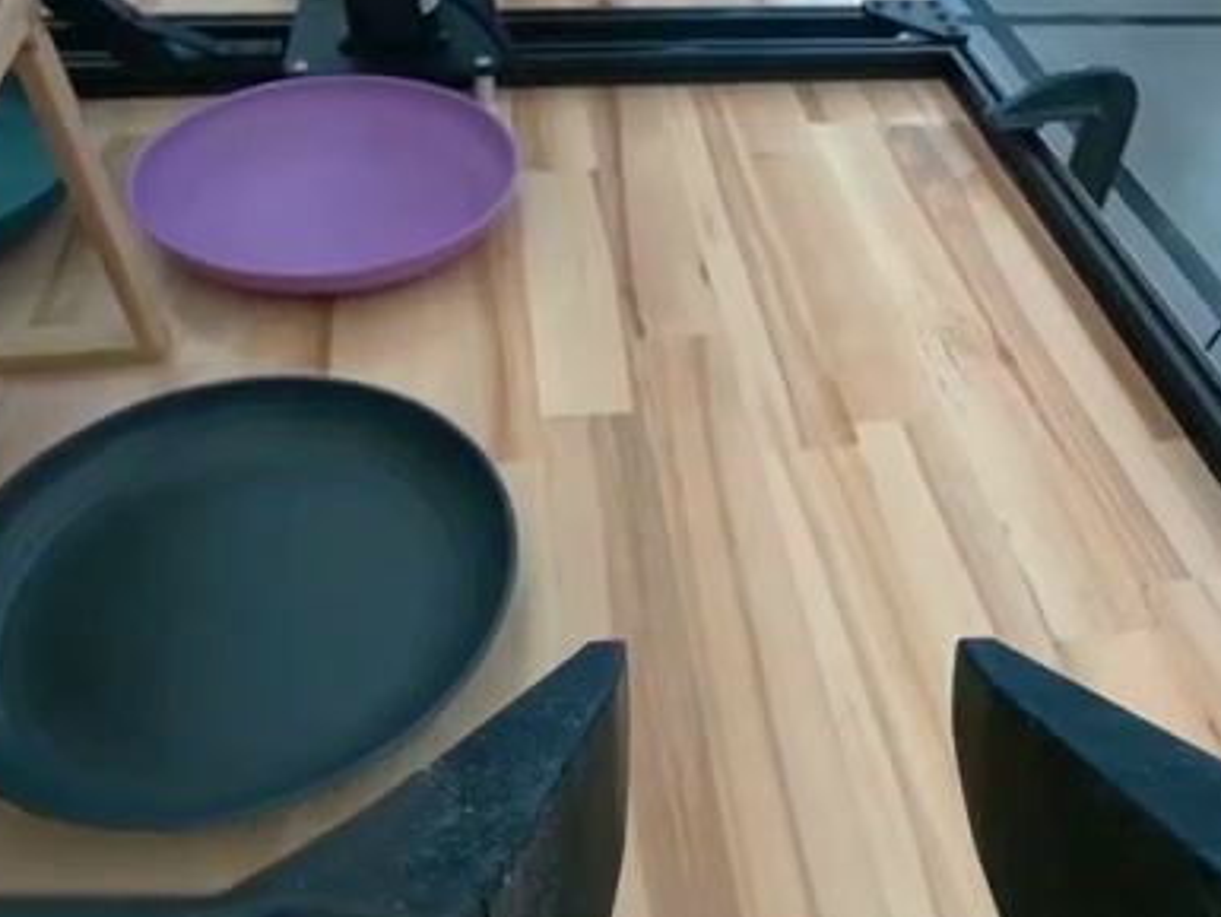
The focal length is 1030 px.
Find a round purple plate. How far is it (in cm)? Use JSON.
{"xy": [328, 182], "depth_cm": 56.5}
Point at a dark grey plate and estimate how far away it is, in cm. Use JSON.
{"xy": [217, 594], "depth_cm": 37.3}
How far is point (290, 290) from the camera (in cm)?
49.3
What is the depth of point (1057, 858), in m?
0.08
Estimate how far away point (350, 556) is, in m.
0.39
